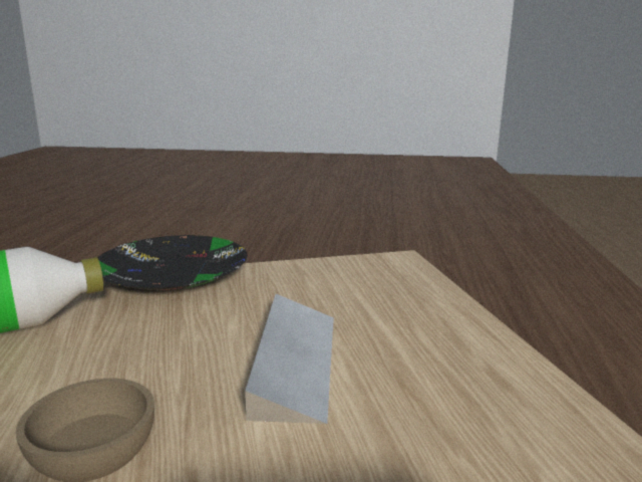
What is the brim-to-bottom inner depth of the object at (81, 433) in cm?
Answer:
2
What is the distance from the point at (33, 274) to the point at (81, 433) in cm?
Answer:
16
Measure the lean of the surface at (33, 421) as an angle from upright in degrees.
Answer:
8
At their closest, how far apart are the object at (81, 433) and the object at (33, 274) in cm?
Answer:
12
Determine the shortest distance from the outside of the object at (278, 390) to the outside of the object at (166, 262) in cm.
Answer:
7
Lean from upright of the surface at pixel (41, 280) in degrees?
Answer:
22
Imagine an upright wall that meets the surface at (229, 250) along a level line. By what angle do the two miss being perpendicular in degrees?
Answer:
29
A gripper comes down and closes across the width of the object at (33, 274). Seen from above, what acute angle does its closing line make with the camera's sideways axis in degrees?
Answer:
59
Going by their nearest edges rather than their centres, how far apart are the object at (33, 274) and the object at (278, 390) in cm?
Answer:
15
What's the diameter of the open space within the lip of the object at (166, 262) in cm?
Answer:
15
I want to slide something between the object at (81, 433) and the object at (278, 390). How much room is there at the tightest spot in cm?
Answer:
5
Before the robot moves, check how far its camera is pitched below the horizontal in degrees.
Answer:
18
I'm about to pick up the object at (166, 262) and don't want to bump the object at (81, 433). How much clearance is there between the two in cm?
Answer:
16
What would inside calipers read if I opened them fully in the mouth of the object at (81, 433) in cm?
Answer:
6
